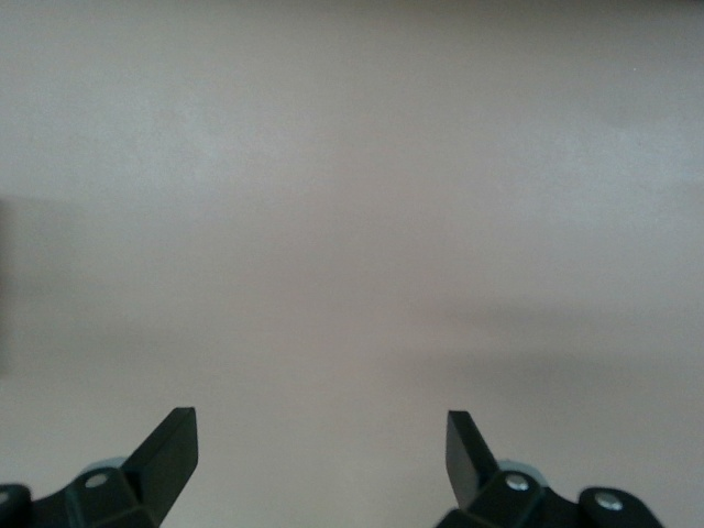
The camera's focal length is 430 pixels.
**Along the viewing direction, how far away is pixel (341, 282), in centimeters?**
57.1 cm

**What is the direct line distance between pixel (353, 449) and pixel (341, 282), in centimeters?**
24.2 cm

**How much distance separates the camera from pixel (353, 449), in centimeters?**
60.3 cm

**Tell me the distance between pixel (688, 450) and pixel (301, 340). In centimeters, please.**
56.8 cm

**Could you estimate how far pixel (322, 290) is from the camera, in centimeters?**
57.2 cm

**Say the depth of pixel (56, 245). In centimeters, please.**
56.7 cm

